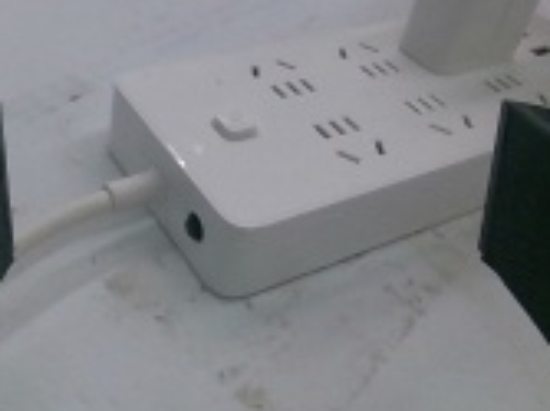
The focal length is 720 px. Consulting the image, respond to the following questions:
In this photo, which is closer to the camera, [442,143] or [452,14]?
[442,143]

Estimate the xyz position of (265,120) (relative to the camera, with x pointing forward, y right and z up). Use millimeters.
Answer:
(240, -4, 29)

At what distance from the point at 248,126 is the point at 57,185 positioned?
0.07 m

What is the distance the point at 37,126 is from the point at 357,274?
0.13 meters

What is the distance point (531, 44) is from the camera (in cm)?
32.2

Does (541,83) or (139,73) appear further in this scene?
(541,83)

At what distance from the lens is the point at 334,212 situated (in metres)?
0.22

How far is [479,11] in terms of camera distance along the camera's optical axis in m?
0.27

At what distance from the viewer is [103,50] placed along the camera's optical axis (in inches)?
12.23

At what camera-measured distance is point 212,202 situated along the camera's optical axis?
203mm

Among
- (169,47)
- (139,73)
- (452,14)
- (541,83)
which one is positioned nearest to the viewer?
(139,73)

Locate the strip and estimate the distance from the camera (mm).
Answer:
(360, 143), 241 mm

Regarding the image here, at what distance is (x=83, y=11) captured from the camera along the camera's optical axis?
0.33 metres

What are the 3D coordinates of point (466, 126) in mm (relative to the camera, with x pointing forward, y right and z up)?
(264, 67, 29)

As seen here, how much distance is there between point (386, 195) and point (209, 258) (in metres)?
0.06

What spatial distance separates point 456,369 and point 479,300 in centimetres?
3.1

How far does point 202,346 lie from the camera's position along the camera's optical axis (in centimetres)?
20.3

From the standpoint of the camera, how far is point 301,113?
248 millimetres
